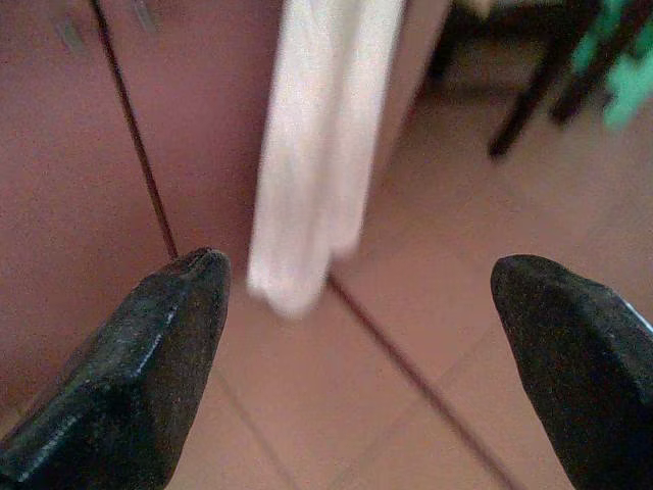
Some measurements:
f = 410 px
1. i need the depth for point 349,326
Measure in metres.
Point 349,326 sits 0.790 m from the camera.
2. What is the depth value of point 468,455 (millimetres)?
Point 468,455 appears at a camera distance of 686 mm.
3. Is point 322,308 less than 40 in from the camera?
yes
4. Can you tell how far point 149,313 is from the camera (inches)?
The distance between the lens and point 149,313 is 2.6 in.
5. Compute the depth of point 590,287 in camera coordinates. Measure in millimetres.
From where the picture was taken, point 590,287 is about 74 mm away.
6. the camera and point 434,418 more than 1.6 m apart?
no
